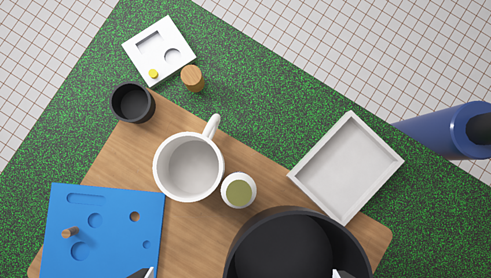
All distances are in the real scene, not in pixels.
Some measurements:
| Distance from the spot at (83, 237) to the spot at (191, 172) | 18.4 centimeters |
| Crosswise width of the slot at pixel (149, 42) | 2.0 centimeters |
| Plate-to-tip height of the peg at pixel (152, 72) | 1.0 centimeters |
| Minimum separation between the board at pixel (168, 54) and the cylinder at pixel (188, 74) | 1.4 centimeters |
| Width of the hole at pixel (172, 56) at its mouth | 2.7 centimeters |
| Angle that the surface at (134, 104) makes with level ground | 0 degrees |
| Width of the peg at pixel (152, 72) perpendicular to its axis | 1.3 centimeters |
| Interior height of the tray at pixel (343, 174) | 1.8 centimeters |
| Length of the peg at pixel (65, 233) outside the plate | 2.8 centimeters |
